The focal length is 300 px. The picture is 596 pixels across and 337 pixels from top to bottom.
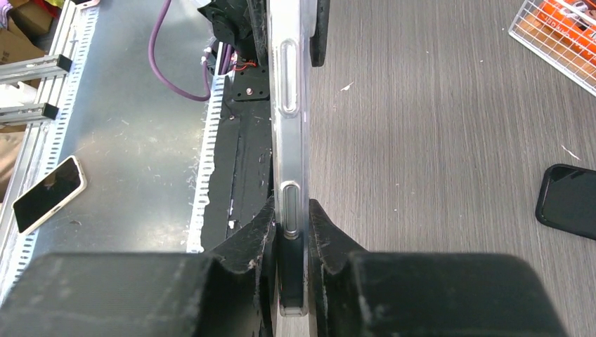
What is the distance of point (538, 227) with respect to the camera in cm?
35.2

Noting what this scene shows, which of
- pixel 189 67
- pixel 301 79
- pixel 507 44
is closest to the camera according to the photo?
pixel 301 79

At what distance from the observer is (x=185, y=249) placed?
47.5 cm

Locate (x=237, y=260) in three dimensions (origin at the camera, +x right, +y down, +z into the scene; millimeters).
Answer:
(-15, 22, 74)

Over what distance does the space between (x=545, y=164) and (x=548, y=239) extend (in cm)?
8.9

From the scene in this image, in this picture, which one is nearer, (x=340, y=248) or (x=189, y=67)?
(x=340, y=248)

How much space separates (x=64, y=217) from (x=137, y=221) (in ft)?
0.565

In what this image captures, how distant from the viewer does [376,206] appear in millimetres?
412

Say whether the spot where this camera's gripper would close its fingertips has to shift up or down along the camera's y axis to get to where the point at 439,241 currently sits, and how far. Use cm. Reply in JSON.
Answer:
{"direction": "down", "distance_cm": 7.3}

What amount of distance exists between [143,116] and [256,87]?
0.237 m

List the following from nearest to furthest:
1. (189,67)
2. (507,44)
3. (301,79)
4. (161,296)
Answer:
1. (161,296)
2. (301,79)
3. (507,44)
4. (189,67)

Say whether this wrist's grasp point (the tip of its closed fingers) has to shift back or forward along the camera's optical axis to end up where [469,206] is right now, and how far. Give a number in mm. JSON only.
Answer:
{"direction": "forward", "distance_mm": 229}

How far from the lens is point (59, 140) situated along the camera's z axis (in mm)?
622

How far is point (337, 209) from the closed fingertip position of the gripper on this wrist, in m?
0.284

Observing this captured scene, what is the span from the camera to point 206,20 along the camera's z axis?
1.935ft

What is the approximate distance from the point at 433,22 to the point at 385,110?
0.518 feet

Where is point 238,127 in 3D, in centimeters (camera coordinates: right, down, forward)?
(-10.1, -7.0, 50.2)

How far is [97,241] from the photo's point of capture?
52.8 cm

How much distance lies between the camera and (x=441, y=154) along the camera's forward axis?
1.326 feet

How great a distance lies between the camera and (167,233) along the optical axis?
0.492 meters

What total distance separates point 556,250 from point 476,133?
162mm

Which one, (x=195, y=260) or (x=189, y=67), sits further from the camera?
(x=189, y=67)

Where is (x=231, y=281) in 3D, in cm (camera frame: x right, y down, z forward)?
(-1.0, 1.6, 4.4)

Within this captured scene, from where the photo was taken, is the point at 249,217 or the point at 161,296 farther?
the point at 249,217

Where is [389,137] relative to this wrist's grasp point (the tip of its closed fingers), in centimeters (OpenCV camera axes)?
(12.9, -6.3, 28.1)

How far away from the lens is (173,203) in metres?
0.503

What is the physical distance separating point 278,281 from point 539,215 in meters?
0.374
